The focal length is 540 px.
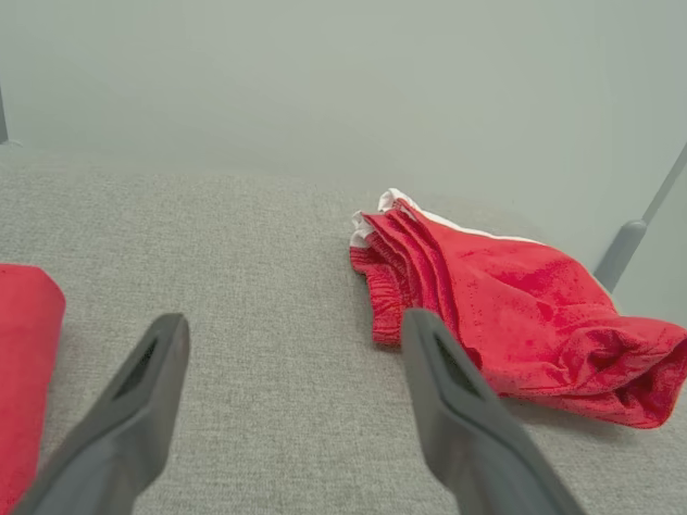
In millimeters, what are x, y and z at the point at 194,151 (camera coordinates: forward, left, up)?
(727, 207, 146)

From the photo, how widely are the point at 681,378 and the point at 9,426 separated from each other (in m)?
0.28

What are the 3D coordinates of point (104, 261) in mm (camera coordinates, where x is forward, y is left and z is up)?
(293, 137, -2)

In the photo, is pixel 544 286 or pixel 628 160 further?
pixel 628 160

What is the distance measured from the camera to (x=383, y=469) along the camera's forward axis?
22.6 cm

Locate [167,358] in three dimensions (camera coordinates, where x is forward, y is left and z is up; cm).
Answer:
(9.0, 3.1, -1.8)

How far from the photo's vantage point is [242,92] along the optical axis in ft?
2.28

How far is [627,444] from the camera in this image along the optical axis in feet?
0.92

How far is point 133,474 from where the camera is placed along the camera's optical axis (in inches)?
2.91

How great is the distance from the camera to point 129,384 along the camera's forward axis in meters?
0.08

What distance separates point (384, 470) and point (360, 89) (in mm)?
584

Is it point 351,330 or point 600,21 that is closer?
point 351,330

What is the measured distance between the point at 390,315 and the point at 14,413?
178 mm

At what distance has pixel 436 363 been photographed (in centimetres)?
9.2

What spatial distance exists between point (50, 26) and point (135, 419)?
2.294 feet

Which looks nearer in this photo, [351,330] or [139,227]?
[351,330]

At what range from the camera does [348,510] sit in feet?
0.68

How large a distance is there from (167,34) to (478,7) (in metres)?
0.38

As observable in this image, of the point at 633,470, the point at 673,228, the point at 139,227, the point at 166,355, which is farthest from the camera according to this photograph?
the point at 673,228

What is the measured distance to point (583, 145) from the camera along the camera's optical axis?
0.82 meters

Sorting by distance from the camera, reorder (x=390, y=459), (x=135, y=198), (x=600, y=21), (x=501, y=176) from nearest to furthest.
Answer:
1. (x=390, y=459)
2. (x=135, y=198)
3. (x=600, y=21)
4. (x=501, y=176)

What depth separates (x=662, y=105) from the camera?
2.650ft

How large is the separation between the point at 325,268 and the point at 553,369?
0.468 ft
